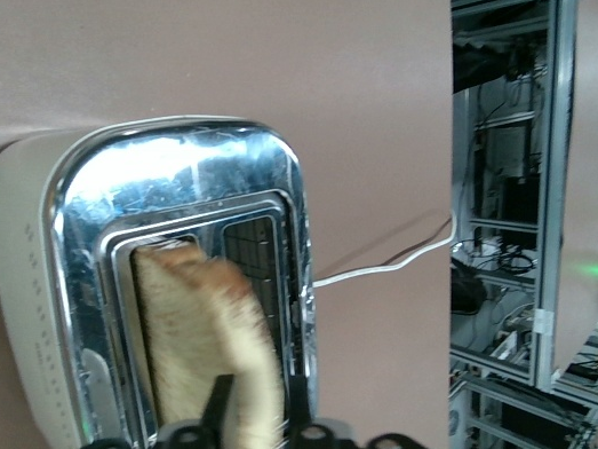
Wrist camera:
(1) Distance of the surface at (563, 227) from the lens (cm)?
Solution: around 119.5 cm
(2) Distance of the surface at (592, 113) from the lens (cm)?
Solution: around 124.2 cm
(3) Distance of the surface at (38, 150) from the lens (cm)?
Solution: around 22.2 cm
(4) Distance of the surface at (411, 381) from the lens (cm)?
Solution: around 74.7 cm
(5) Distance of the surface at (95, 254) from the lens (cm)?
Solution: around 18.8 cm
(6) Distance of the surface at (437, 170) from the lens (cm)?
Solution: around 72.0 cm
